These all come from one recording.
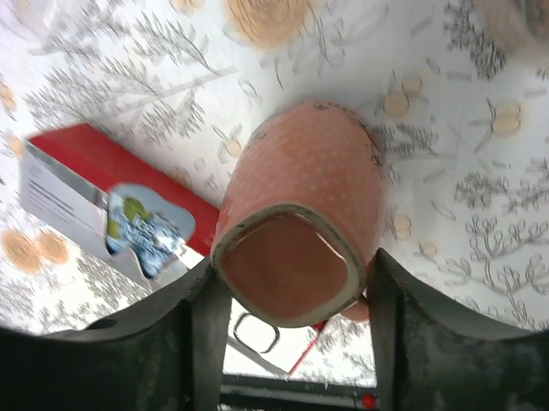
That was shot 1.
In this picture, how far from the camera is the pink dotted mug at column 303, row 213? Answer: Around 4.4 inches.
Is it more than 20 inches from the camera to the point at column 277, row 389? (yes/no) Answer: No.
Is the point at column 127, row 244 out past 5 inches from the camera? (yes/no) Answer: Yes.
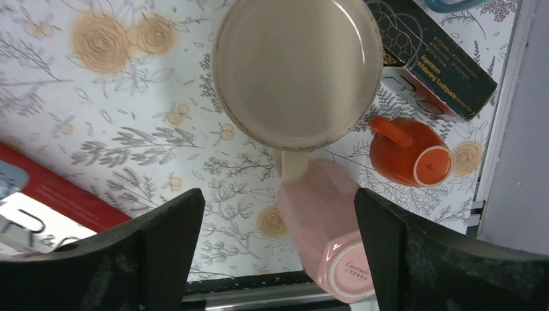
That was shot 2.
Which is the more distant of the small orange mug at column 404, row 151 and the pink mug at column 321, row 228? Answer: The small orange mug.
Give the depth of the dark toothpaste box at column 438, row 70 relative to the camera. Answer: Around 8.8 inches.
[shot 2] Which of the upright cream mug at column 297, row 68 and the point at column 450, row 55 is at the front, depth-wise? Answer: The upright cream mug at column 297, row 68.
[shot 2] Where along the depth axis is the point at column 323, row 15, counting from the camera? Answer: Around 4.5 inches.
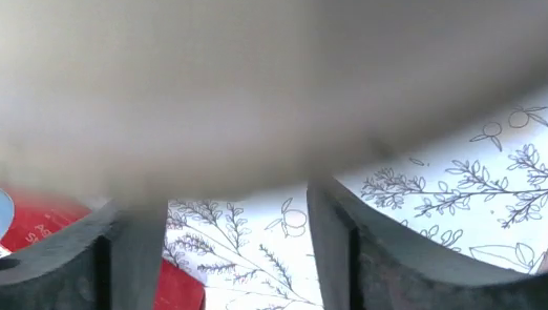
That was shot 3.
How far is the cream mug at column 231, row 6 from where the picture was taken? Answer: Around 6.1 inches.
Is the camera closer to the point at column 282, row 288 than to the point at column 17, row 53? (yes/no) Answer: No.
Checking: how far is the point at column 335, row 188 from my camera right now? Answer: Around 5.0 inches.
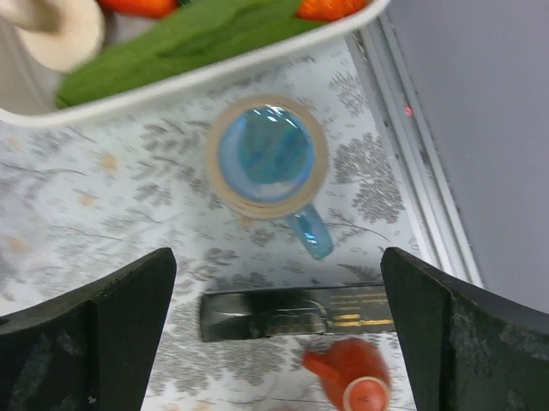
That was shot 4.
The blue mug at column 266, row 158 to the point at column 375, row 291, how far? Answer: Around 6.0 inches.
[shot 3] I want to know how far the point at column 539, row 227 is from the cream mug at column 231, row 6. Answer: Around 5.7 inches.
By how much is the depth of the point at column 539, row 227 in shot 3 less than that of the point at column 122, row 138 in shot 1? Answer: 2.0 inches.
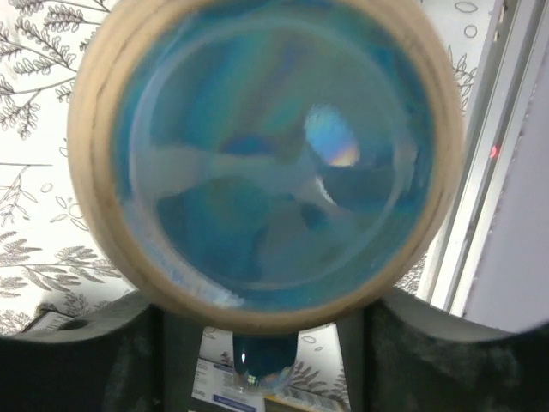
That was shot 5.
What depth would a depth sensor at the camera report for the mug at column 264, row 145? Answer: Around 3.2 inches.
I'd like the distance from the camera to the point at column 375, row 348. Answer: Around 3.6 inches.
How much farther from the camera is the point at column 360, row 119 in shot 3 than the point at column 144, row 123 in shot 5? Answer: 3.6 inches.
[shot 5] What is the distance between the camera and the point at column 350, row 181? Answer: Around 3.3 inches.
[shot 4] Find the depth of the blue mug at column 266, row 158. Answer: Around 9.7 inches.
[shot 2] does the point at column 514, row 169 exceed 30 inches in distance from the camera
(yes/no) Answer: No.
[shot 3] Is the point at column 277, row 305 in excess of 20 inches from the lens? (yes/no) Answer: No.
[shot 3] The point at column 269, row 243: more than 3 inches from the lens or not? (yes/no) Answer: Yes.
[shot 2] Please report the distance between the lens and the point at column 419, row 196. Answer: Around 12.5 inches.
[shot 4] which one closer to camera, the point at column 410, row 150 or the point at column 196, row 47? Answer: The point at column 196, row 47.
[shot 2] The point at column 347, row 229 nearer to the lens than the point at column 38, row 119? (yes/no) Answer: Yes.
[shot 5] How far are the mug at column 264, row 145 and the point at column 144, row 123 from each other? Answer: Around 1.0 inches.
